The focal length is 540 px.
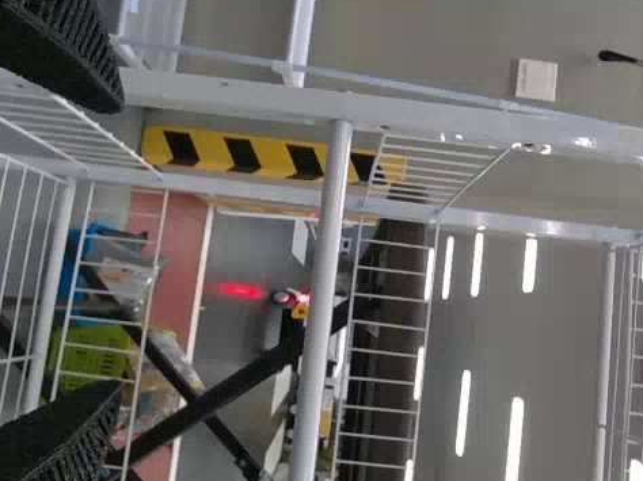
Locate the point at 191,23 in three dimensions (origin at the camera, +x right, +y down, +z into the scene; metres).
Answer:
(-0.401, -0.674, 1.663)

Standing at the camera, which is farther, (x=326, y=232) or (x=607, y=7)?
(x=607, y=7)

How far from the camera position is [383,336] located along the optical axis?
52.5cm

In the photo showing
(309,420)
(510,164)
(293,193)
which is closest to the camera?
(309,420)

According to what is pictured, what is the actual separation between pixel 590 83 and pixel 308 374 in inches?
64.09

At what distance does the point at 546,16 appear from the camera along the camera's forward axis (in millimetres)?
1599

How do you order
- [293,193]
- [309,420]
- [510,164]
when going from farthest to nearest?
[510,164] > [293,193] > [309,420]

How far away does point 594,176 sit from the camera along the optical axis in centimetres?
152.3

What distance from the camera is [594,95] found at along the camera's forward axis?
1.561 meters

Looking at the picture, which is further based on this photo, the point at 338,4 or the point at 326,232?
the point at 338,4

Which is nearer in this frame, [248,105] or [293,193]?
[248,105]

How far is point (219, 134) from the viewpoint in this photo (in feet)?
5.280

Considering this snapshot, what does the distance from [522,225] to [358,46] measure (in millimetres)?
1241

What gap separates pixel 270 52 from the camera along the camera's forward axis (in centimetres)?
163.2

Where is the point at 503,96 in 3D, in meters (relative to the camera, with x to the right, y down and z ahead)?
(0.541, -0.426, 1.565)

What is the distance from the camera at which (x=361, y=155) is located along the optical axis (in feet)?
5.166

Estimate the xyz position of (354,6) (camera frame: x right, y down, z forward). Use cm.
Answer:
(10.3, -72.3, 164.0)

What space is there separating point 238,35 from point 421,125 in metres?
1.516

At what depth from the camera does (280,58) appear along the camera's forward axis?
5.342 feet

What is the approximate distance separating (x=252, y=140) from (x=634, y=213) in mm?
1187

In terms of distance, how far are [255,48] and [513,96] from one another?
790 millimetres

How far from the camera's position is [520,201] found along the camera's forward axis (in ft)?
5.238

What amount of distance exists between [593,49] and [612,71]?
0.087m
